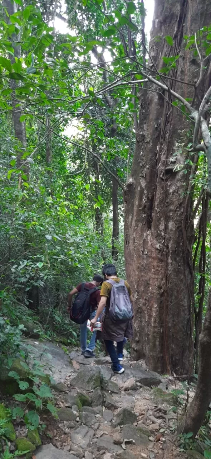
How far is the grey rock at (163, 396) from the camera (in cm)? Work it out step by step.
Edge pixels: (152, 395), (177, 397)
Physical size: about 30.0 cm
Apparent size = sqrt((177 - 152)^2 + (397 - 395)^2) = 25 px
Focal length: about 310 px
Depth = focal length * physical size / apparent size = 310 * 30.0 / 25 = 372.0 cm
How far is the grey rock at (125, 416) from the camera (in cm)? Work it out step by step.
Edge pixels: (115, 416), (137, 416)
Physical size: about 22.3 cm
Apparent size = 137 - 115 = 22 px
Depth = focal length * physical size / apparent size = 310 * 22.3 / 22 = 314.2 cm
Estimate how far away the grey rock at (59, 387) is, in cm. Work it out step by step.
Edge pixels: (51, 387), (66, 387)
Physical size: about 17.8 cm
Apparent size = 66 - 51 = 15 px
Depth = focal length * physical size / apparent size = 310 * 17.8 / 15 = 367.9 cm
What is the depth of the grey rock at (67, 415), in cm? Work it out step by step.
Edge pixels: (57, 414), (75, 414)
Physical size: about 18.1 cm
Apparent size = 75 - 57 = 18 px
Depth = focal length * physical size / apparent size = 310 * 18.1 / 18 = 311.7 cm
